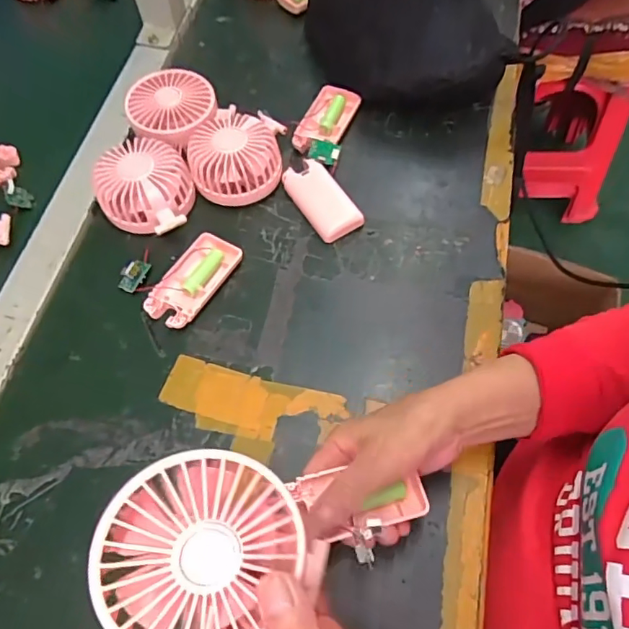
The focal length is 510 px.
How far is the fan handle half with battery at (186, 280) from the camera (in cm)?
45.9
